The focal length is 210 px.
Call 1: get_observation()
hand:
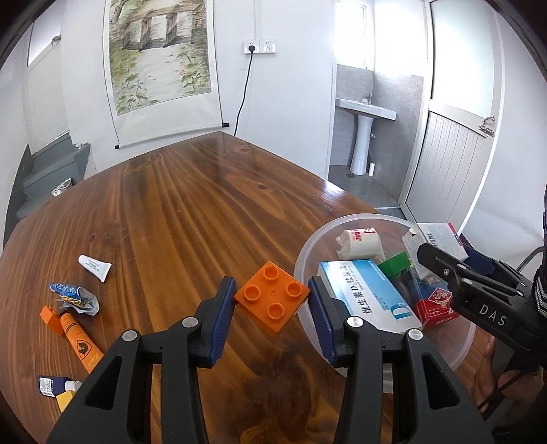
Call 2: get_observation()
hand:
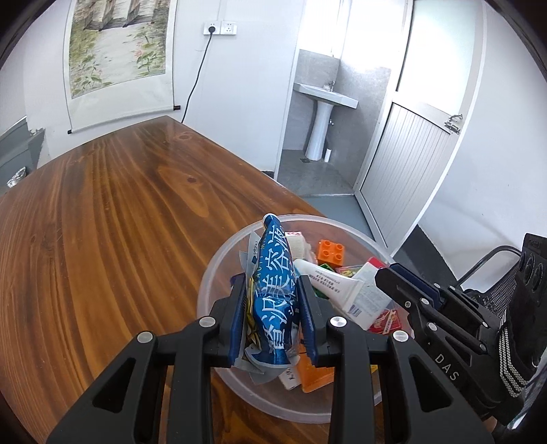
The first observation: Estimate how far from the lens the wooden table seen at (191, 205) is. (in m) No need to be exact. It's roughly 0.35 m from the lens.
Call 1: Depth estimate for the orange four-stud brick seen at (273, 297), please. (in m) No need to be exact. It's about 0.11 m away.
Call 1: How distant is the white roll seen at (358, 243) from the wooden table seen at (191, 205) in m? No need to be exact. About 0.27 m, straight-line.
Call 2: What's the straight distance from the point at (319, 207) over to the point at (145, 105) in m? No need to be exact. Approximately 1.40 m.
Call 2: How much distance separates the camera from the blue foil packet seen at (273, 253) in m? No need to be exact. Roughly 0.11 m from the viewpoint.
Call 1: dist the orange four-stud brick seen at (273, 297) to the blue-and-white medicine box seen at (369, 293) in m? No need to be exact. That's roughly 0.10 m.
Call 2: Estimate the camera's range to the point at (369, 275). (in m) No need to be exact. The point at (369, 275) sits about 0.19 m away.
